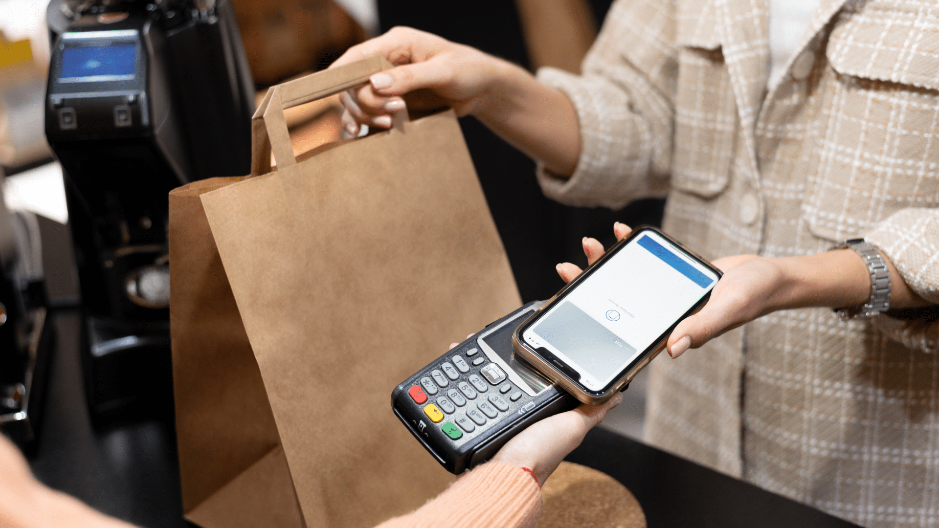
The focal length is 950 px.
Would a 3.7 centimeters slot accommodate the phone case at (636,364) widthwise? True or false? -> False
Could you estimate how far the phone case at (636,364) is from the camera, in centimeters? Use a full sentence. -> Looking through the camera, the phone case at (636,364) is about 64 centimeters away.
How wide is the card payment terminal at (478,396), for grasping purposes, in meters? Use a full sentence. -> From the image, the width of the card payment terminal at (478,396) is estimated at 0.07 meters.
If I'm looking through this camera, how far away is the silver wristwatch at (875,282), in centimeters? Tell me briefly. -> The silver wristwatch at (875,282) sits 72 centimeters from the camera.
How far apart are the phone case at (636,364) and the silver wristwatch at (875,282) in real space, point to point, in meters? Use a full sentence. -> Taking depth into account, the phone case at (636,364) and the silver wristwatch at (875,282) are 0.22 meters apart.
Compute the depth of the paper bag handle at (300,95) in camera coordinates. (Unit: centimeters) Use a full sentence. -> The paper bag handle at (300,95) is at a depth of 66 centimeters.
